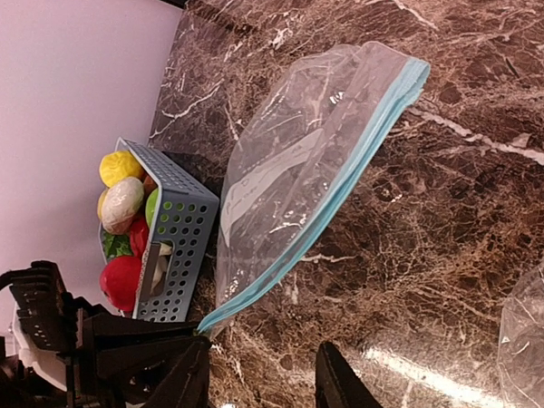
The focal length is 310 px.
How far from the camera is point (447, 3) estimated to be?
0.583 feet

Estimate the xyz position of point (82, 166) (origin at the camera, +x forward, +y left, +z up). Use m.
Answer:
(0.578, 0.405, 0.080)

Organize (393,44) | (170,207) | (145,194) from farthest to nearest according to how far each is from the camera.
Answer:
1. (145,194)
2. (170,207)
3. (393,44)

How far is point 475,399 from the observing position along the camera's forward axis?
0.138 m

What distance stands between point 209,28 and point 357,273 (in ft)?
1.556

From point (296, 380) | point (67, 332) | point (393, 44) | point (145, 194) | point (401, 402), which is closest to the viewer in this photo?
point (67, 332)

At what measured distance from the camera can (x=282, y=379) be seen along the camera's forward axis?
261mm

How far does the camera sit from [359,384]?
0.222 feet

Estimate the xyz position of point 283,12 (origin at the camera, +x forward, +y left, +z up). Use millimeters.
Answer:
(327, -15, 232)

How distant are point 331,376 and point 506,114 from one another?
181 mm

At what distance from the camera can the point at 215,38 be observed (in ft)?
1.483

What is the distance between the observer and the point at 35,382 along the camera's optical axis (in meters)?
0.152

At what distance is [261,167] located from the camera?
1.025 ft

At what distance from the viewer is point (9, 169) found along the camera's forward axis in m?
0.472

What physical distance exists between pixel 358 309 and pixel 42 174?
637 mm

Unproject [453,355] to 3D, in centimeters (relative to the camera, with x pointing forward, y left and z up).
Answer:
(15.7, -11.5, -9.6)

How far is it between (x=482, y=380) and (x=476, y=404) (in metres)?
0.018

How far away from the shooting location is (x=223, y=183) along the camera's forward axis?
0.372 m

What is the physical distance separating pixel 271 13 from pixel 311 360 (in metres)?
0.391

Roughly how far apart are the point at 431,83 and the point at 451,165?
0.202 feet

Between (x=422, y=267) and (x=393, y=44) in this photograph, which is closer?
(x=422, y=267)

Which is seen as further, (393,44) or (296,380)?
(296,380)

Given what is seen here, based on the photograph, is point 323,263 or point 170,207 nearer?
point 323,263
